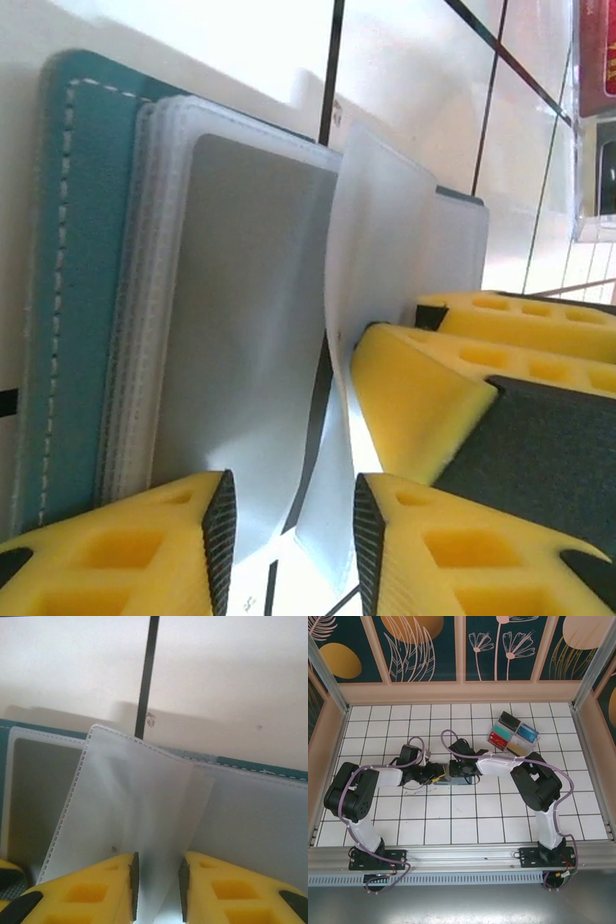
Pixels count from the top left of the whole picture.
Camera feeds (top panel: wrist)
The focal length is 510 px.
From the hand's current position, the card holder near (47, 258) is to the left.
